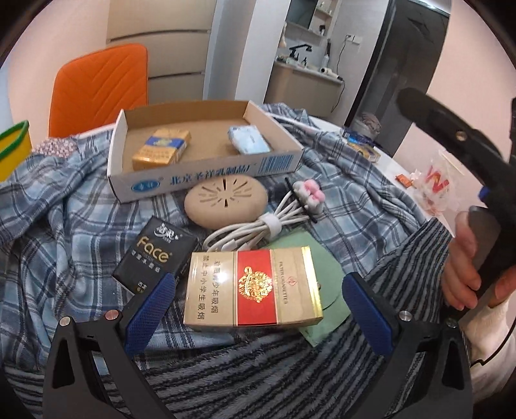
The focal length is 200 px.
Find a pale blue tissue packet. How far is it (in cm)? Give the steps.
Location: (250, 140)
Endpoints: (230, 140), (264, 138)
Size in the image = sqrt((264 - 230)^2 + (140 - 138)^2) = 34 px
Physical size: about 4.7 cm
Distance from the camera = focal length * physical size / size in the image = 200 * 4.7 / 34 = 27.6 cm
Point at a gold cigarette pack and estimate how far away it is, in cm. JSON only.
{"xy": [161, 150], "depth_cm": 21.9}
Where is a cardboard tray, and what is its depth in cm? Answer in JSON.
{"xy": [207, 144], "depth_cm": 28.3}
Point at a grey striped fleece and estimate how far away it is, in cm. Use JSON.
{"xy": [274, 371], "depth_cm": 8.6}
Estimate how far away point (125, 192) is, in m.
0.173
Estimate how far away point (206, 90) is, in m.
1.364
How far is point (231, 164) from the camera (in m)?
0.217
